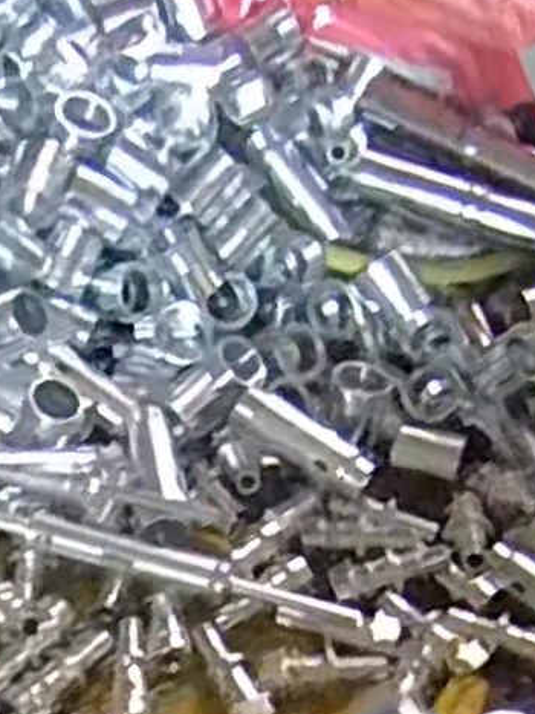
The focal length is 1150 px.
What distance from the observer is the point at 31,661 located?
1.480 feet

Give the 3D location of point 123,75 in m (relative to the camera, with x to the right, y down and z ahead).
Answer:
(-0.075, -0.144, 0.613)

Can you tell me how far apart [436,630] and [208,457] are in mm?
141

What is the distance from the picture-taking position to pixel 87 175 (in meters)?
0.57

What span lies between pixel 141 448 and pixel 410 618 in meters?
0.14

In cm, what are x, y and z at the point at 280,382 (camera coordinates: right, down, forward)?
(0.6, 1.3, 57.6)

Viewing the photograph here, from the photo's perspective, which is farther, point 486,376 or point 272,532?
point 486,376

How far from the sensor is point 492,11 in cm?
61.4

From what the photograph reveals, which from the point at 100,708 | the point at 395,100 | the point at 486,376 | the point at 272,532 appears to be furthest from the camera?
the point at 395,100

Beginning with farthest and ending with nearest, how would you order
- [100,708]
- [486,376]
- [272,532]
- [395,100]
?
[395,100], [486,376], [272,532], [100,708]

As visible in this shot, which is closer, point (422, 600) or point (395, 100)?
point (422, 600)

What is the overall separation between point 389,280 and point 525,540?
147 millimetres

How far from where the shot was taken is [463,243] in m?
0.62

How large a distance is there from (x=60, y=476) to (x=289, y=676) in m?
0.13

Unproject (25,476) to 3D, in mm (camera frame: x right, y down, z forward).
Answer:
(-105, 52, 493)

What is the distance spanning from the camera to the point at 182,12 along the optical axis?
0.65m

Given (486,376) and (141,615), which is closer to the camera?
(141,615)

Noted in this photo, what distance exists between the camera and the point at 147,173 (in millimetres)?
587

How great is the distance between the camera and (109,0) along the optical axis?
25.96 inches

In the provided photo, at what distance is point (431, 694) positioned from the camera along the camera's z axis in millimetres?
463

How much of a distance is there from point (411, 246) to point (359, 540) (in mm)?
179

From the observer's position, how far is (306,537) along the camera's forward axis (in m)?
0.52

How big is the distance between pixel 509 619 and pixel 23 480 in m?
0.22
